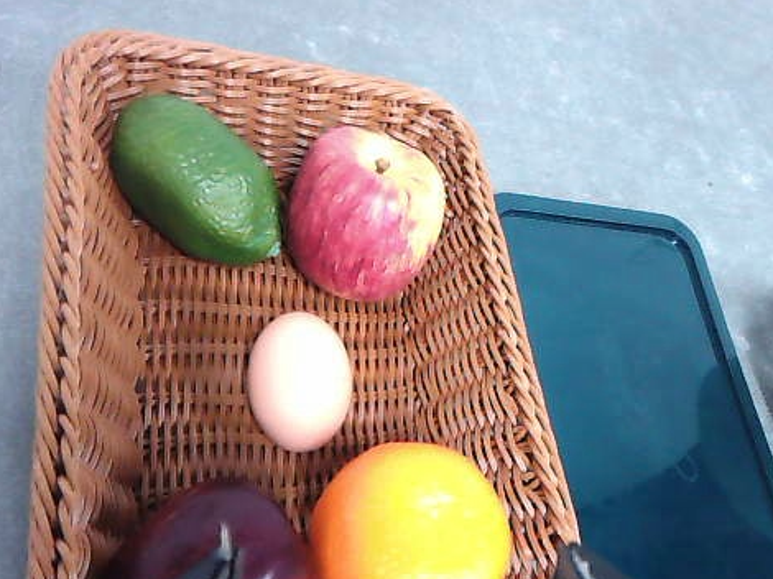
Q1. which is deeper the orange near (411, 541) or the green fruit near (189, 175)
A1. green fruit

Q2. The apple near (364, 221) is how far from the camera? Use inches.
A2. 12.6

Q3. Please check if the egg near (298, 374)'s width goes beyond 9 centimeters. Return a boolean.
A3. False

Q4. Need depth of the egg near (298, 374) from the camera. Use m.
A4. 0.306

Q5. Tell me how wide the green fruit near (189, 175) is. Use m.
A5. 0.054

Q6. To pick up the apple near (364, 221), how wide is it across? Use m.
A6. 0.067

